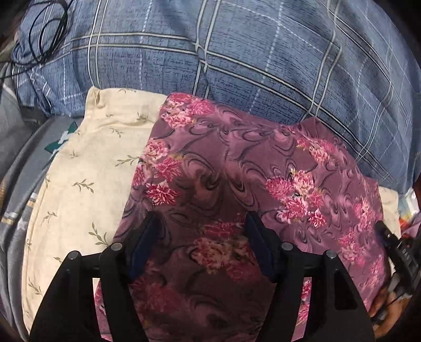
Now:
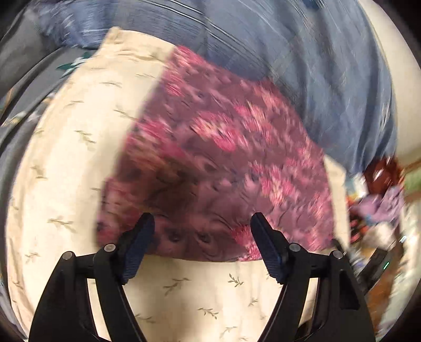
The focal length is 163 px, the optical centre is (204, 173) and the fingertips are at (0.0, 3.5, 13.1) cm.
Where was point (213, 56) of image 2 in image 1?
[224, 100]
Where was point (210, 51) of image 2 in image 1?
[218, 93]
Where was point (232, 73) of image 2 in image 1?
[257, 116]
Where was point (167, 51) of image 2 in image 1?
[158, 106]
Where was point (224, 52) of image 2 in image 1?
[238, 90]
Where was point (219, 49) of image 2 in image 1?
[230, 87]
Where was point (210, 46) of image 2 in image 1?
[216, 85]
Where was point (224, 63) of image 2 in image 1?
[243, 107]
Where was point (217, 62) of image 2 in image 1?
[232, 105]
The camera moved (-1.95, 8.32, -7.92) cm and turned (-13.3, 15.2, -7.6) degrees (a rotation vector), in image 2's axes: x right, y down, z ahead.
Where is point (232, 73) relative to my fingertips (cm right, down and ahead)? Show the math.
Same point in image 1: (257, 116)
Lens distortion: too large to triangulate
Depth ~ 26.1 cm
Right of the camera ~ 5.4 cm
Down from the camera ~ -18.9 cm
From the fingertips = (right, down, depth) - fingertips = (5.4, -18.9, 26.1) - (0.0, 3.5, 13.1) = (5.4, -22.4, 13.0) cm
Between the fingers? no
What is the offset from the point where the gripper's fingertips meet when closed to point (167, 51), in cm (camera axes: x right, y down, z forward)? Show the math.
Same point in image 1: (158, 106)
Lens distortion: too large to triangulate
Depth ~ 21.4 cm
Right of the camera ~ -6.3 cm
Down from the camera ~ -20.8 cm
From the fingertips = (right, down, depth) - fingertips = (-6.3, -20.8, 21.4) - (0.0, 3.5, 13.1) = (-6.3, -24.3, 8.3) cm
Between the fingers? no
